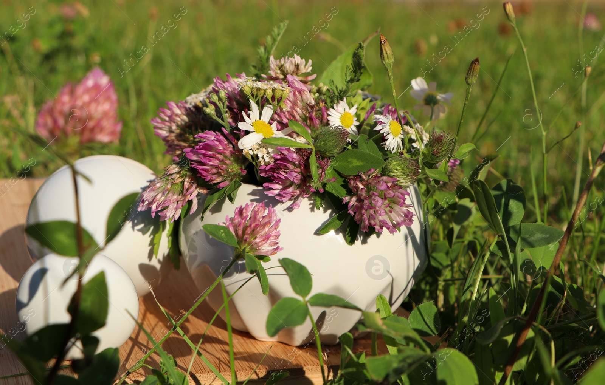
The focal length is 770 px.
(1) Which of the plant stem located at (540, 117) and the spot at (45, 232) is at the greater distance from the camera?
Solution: plant stem located at (540, 117)
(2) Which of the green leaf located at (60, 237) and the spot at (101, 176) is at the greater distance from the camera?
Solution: spot at (101, 176)
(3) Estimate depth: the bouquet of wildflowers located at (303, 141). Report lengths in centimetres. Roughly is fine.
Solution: 42
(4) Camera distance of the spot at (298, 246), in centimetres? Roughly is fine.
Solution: 42
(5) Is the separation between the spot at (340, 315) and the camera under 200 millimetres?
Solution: no
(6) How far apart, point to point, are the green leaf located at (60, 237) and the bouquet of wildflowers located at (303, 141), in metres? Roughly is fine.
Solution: 0.14
